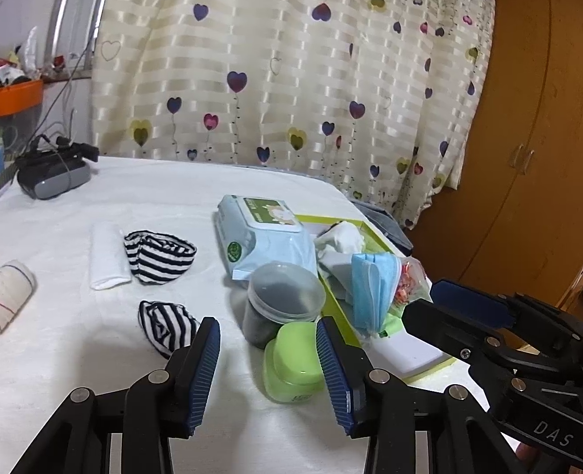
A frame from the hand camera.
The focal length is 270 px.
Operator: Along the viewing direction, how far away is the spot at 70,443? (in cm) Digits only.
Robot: 3.6
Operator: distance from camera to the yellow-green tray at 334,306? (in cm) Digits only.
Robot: 27.6
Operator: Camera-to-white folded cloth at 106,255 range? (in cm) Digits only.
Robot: 24.7
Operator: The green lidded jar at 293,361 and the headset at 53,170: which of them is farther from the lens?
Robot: headset
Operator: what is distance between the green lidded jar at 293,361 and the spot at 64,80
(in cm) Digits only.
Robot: 91.3
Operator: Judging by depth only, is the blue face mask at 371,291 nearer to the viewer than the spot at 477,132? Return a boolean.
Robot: True
